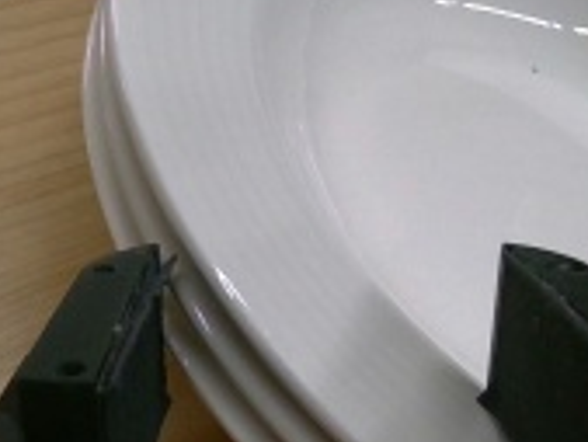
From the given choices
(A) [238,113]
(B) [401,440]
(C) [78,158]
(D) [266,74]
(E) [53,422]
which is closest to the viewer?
(E) [53,422]

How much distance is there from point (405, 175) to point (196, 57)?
72 millimetres

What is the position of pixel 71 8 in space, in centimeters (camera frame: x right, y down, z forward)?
(-5.8, -5.5, 19.6)

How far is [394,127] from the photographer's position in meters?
0.179

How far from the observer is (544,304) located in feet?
0.278

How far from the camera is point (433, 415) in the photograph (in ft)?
0.304

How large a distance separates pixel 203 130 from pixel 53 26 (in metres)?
0.106

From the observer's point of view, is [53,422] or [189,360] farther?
[189,360]

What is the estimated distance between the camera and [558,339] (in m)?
0.081

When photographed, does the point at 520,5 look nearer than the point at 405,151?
No

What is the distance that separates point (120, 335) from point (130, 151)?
0.106 feet

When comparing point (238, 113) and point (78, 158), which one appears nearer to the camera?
point (238, 113)

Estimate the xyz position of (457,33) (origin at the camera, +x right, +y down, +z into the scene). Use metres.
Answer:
(0.043, -0.049, 0.203)

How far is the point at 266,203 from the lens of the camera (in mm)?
102

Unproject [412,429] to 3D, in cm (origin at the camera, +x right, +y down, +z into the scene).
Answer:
(1.4, 2.5, 9.0)

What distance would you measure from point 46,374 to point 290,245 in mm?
41

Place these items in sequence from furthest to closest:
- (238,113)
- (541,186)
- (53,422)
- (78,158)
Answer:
(541,186) → (78,158) → (238,113) → (53,422)

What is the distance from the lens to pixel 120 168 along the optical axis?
0.100 m

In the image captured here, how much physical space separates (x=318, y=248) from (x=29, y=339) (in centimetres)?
6.5

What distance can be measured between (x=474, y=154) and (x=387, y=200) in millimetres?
34

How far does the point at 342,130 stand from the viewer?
0.552ft

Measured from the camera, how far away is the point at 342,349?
0.093 m

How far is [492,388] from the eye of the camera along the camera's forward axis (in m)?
0.097
